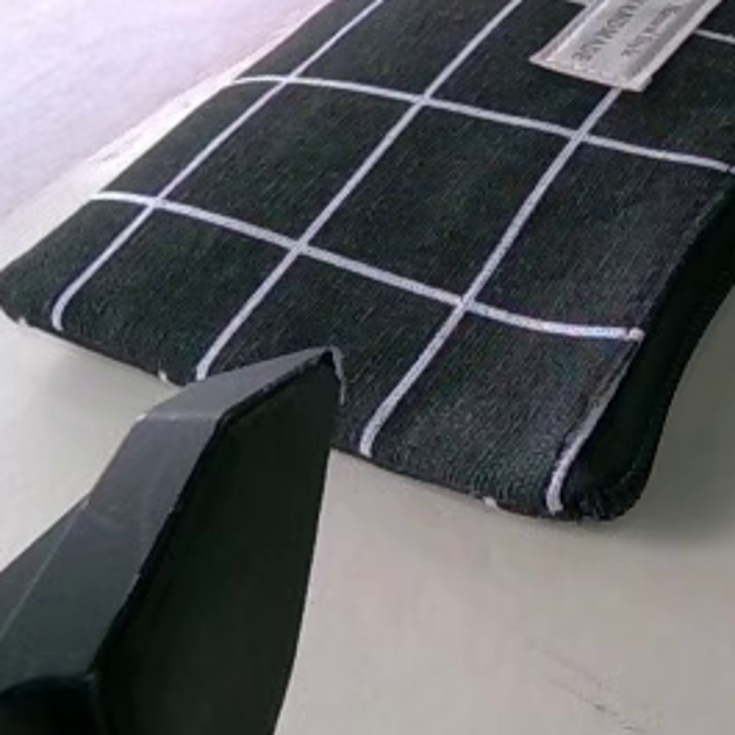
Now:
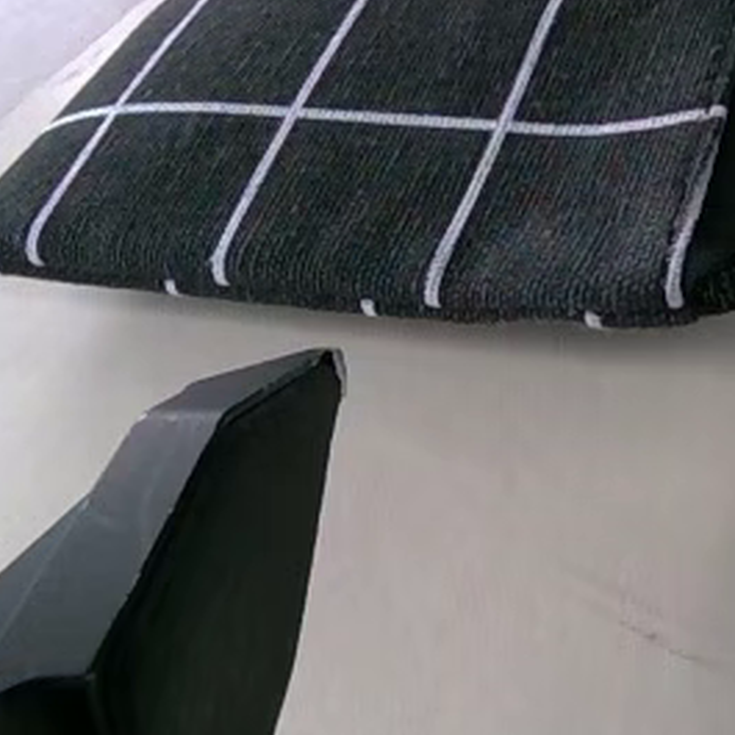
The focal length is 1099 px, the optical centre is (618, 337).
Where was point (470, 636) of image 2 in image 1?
[440, 696]
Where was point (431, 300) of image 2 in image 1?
moved
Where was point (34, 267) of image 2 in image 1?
[58, 332]
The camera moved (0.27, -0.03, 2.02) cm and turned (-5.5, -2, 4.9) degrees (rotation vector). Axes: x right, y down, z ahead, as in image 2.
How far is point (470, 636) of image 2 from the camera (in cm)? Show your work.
In image 1: (440, 696)
Lens distortion: small
Corrected for the turn = (440, 696) rotated by (5.5, 2, -4.9) degrees = (509, 593)
Shift in y = 593 - 636 = -43 px
Pixels from centre = 593 - 337 = 256 px
Depth = (focal length × move down - pixels from centre × move ahead) / shift = (1099 × (-0.03) - 256 × 2.02) / (-43) = (-32.97 - 517.12) / (-43) = -550.09 / (-43) = 12.8 cm
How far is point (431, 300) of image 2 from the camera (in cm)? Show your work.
In image 1: it moved, so can't triangulate
Depth ≈ 14.8 cm
